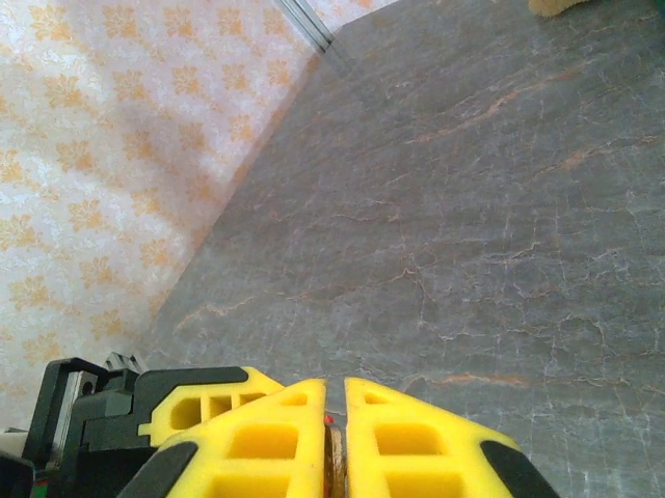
Of the surface at (221, 376) and the surface at (505, 380), the more distant from the viewpoint is the surface at (505, 380).
The estimated depth of the surface at (467, 379) from the camera is 26.5 cm.
Going straight from the surface at (409, 239) to the surface at (505, 380) covers 15.2 cm.
A straight line from the surface at (538, 390) to the surface at (5, 310) would be 70.9 cm long.
In this image, the depth of the surface at (5, 310) is roughly 59.7 cm.
By my estimate, the surface at (409, 239) is 36.6 cm from the camera.
The surface at (597, 367) appears at a camera distance of 22.0 cm.
